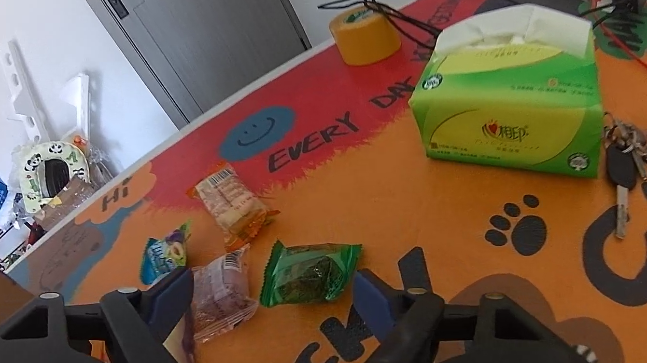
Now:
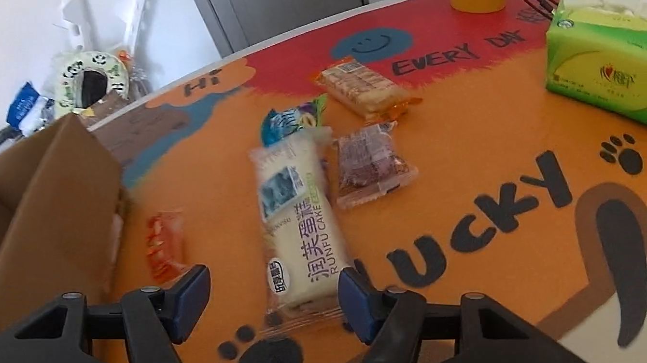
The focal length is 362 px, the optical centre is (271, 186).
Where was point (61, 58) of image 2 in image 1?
[19, 152]
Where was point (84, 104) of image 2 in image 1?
[50, 193]
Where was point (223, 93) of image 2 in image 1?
[129, 208]
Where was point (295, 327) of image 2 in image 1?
out of view
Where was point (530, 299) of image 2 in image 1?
out of view
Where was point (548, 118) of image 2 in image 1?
[423, 200]
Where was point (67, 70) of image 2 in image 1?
[27, 164]
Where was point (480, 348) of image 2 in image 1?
on the gripper
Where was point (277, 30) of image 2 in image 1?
[223, 87]
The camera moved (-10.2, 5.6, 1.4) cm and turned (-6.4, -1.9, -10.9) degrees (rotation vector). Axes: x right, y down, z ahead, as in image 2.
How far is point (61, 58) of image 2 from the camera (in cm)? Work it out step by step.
Match in image 1: (19, 152)
Lens distortion: too large to triangulate
Depth by eye ≈ 138.1 cm
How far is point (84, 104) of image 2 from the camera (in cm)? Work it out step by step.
Match in image 1: (50, 193)
Lens distortion: too large to triangulate
Depth by eye ≈ 156.0 cm
